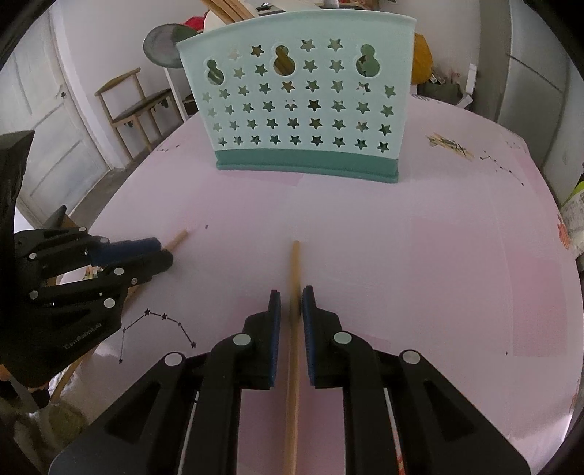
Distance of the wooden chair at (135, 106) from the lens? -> 110.2 centimeters
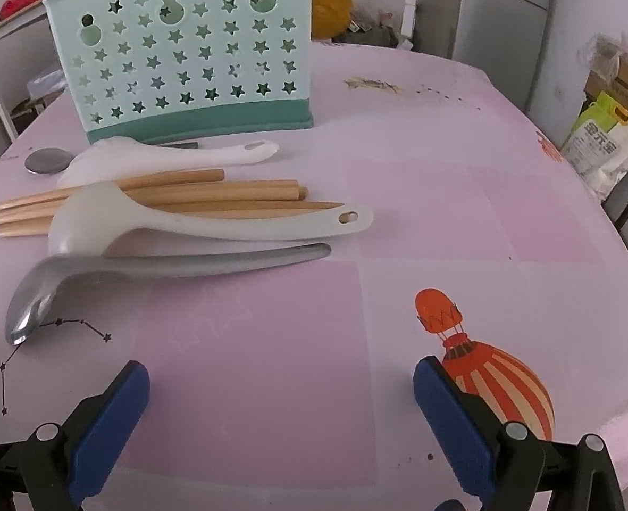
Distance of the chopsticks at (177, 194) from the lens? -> 16.6 centimeters
